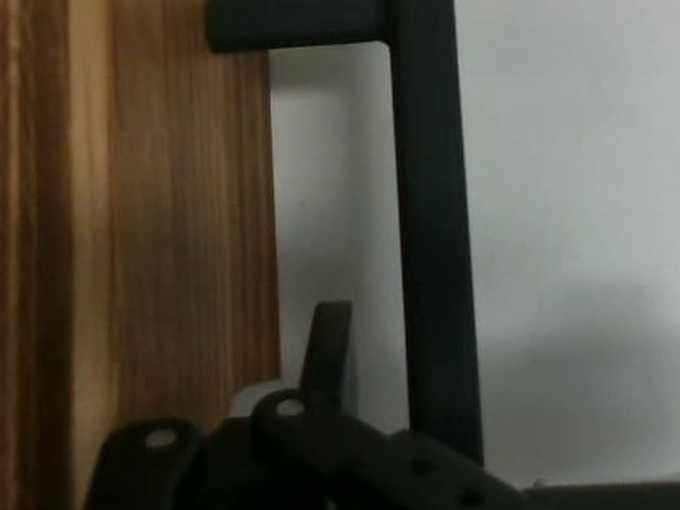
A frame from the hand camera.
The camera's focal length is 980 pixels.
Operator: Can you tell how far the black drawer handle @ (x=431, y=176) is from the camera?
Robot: That's 8.0 in.
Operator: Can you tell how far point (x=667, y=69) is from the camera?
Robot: That's 9.8 in.
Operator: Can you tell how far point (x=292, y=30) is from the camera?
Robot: That's 8.2 in.
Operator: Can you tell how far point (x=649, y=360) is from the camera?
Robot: That's 9.5 in.
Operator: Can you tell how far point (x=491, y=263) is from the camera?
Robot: That's 9.9 in.
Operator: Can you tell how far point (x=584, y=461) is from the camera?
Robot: That's 9.6 in.
